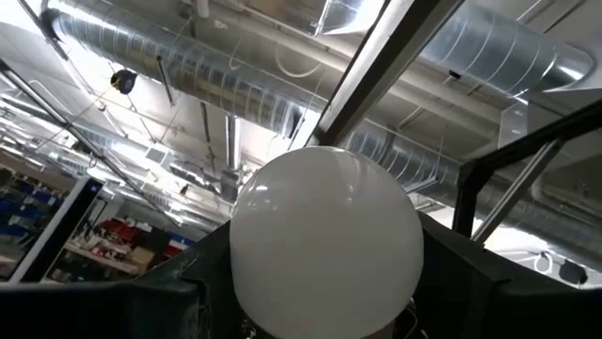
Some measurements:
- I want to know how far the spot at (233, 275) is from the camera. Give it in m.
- Close to 0.077 metres.
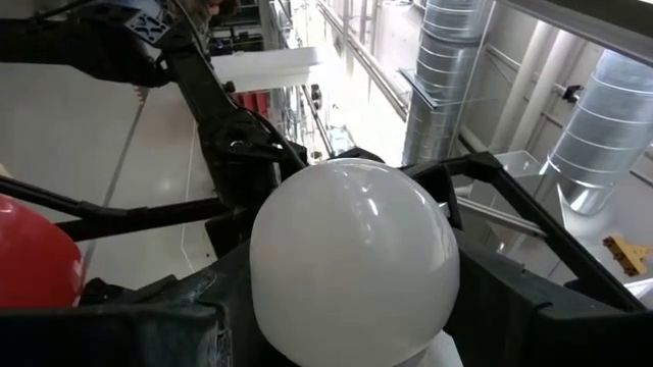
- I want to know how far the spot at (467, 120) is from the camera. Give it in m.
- Close to 3.001 metres.
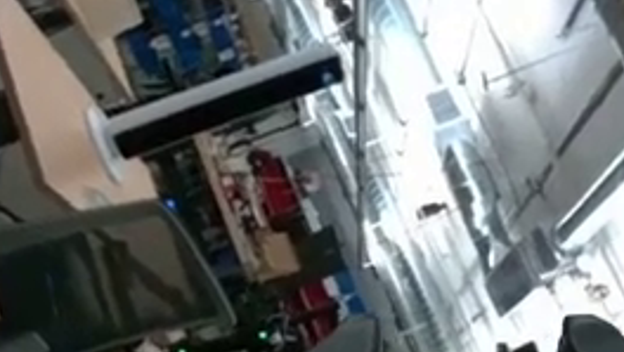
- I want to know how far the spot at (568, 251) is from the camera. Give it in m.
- Close to 4.531 metres.
